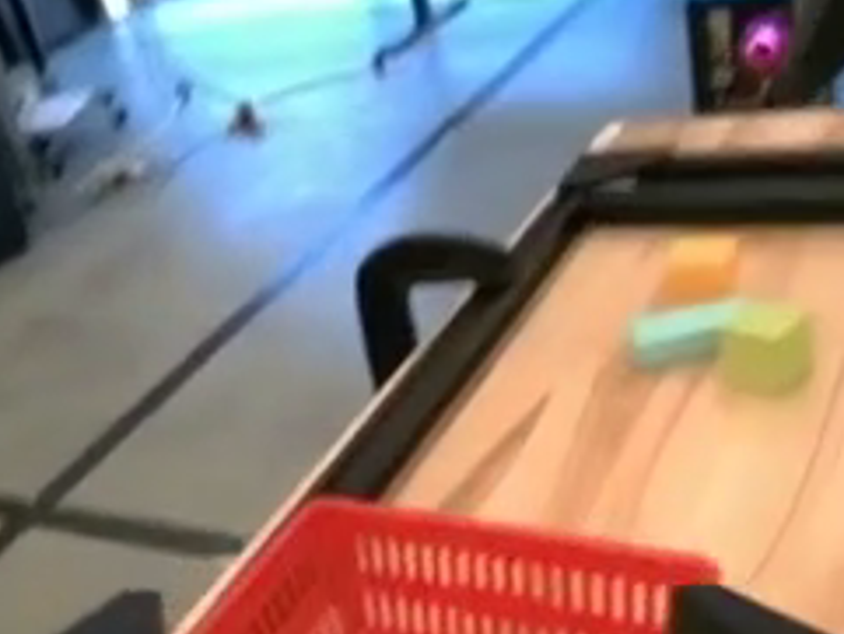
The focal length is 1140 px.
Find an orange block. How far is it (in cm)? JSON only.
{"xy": [705, 257], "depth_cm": 58.8}
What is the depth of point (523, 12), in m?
4.460
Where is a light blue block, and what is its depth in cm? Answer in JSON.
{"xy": [674, 338], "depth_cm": 55.4}
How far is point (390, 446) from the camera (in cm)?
53.8
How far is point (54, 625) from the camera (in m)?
1.933
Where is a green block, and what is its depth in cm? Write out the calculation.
Position in the image: (768, 331)
Edges: (719, 350), (810, 350)
Span in the image = 810 − 719 = 91 px
True span ≈ 3.9 cm
Distance from the camera = focal length × true span ÷ span in the image = 1140 × 3.9 ÷ 91 = 48.9 cm
